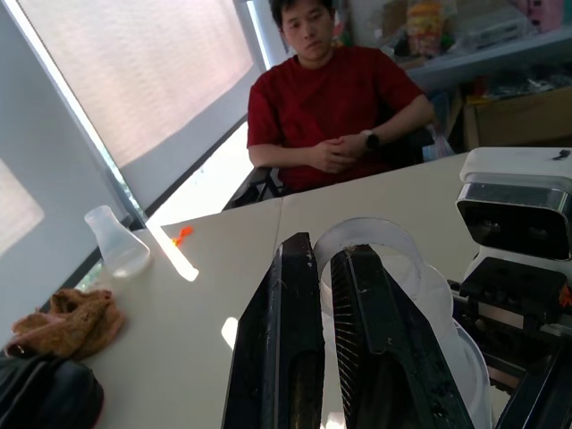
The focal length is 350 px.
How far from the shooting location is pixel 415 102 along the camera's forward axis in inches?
42.93

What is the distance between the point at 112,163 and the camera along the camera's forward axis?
102.8 cm

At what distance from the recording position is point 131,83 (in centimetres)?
111.1

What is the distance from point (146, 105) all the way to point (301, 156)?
0.544m

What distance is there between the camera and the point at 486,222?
0.158 meters

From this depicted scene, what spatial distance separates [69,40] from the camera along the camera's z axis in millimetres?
925

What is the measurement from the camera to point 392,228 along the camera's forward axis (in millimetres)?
84

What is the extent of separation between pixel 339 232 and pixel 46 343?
52.9cm

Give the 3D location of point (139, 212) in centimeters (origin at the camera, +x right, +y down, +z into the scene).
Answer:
(-45.6, -1.0, 109.5)

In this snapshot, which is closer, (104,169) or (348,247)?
(348,247)

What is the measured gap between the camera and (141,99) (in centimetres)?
114.5

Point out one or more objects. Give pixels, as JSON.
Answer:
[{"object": "red shirt", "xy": [331, 99]}]

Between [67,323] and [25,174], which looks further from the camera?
[25,174]

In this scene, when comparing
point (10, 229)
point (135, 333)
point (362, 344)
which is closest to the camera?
point (362, 344)

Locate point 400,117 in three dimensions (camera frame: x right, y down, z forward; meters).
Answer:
(0.348, -0.300, 1.075)

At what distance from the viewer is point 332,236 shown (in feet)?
0.295

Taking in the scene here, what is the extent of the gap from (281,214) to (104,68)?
29.50 inches
